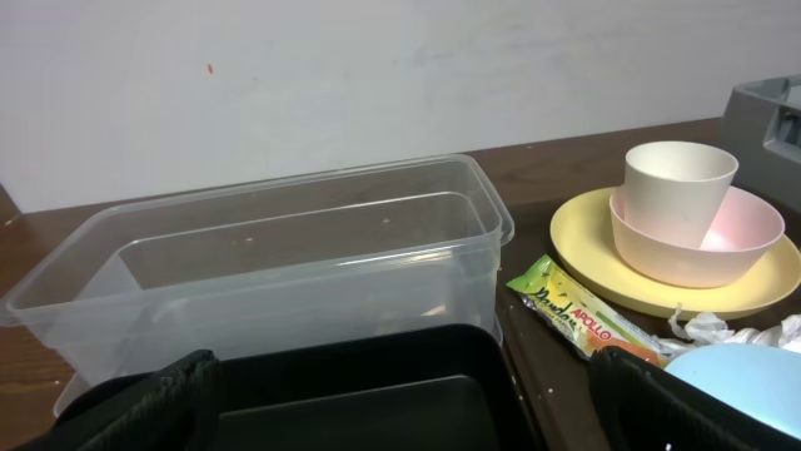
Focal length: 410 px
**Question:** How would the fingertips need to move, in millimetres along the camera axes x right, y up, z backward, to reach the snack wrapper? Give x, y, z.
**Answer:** [130, -31, -205]

